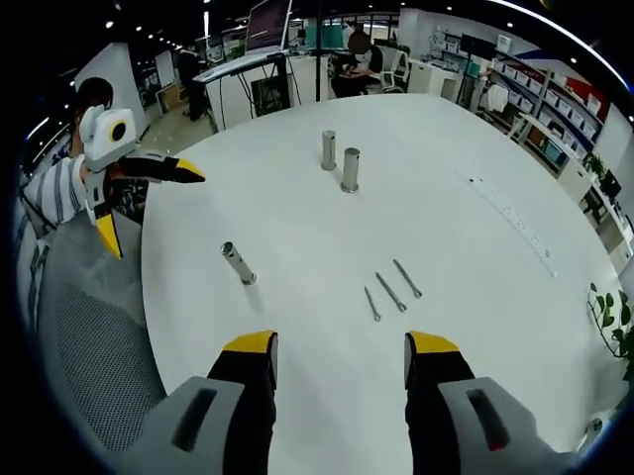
What is the depth value of the spot at [326, 156]?
31.0 centimeters.
What is the depth value of the spot at [492, 335]?
17.5 centimeters.
What is the depth value of the spot at [350, 380]?
16.3 centimeters.
What is the depth value of the spot at [225, 161]?
35.4 centimeters.
What is the depth value of the spot at [372, 415]?
14.2 centimeters.
What is the depth value of the spot at [479, 182]?
33.3 centimeters.
Is the spot at [317, 206] nearer than 15 centimeters to the camera or not?
No.
